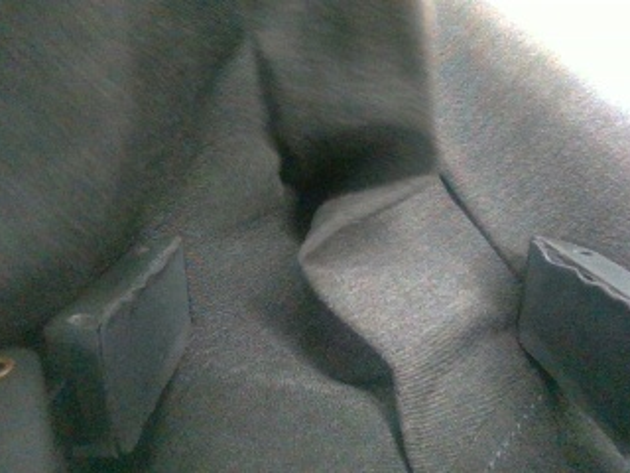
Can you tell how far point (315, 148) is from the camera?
Roughly 0.109 m.
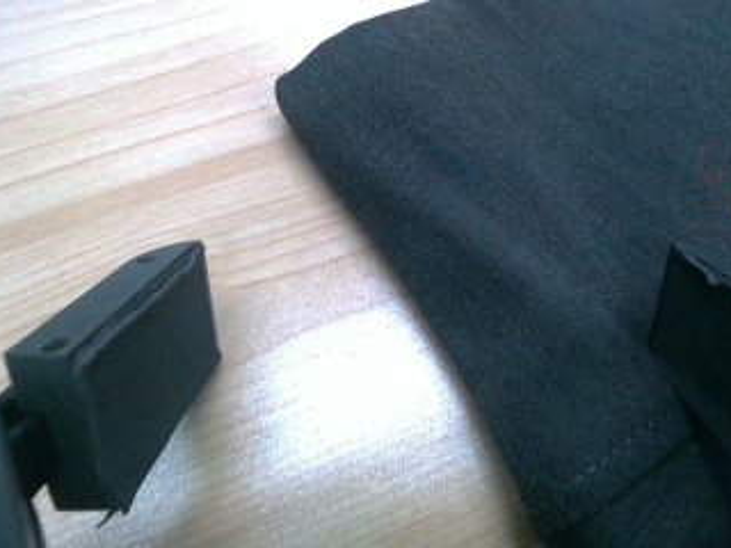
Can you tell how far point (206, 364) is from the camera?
Roughly 0.092 m.
